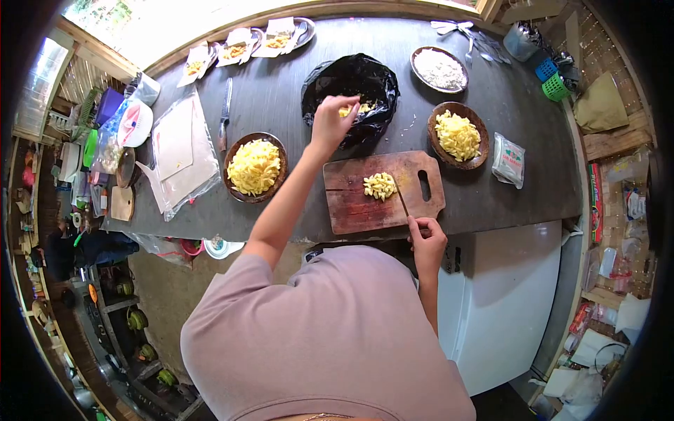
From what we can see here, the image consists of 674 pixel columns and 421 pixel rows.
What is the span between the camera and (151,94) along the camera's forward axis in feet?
2.080

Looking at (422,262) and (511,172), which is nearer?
(422,262)

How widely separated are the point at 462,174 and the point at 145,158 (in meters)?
1.172

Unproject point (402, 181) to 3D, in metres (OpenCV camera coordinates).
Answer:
(0.168, -0.052, 0.517)

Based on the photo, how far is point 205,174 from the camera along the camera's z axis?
0.585 metres

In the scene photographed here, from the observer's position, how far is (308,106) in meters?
0.517

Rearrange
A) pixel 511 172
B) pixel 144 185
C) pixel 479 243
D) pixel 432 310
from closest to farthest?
pixel 432 310 < pixel 511 172 < pixel 479 243 < pixel 144 185

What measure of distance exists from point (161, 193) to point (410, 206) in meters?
0.839

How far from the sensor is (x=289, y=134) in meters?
0.566

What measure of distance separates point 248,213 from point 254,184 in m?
0.089

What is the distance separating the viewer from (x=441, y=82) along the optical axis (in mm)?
498

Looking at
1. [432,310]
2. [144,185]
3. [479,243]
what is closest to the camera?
[432,310]

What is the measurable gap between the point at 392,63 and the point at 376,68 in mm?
112

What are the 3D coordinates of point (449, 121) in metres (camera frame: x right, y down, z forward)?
(0.312, -0.221, 0.496)

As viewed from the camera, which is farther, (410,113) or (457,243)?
(457,243)

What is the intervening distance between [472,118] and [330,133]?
427 millimetres

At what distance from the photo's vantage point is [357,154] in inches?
20.61

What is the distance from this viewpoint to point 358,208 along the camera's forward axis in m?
0.522

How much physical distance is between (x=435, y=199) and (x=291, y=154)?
394mm

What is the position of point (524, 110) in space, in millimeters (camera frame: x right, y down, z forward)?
(711, -346, 509)

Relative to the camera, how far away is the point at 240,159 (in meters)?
0.522

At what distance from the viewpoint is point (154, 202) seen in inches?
24.13

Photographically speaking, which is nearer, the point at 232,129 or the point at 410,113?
the point at 410,113
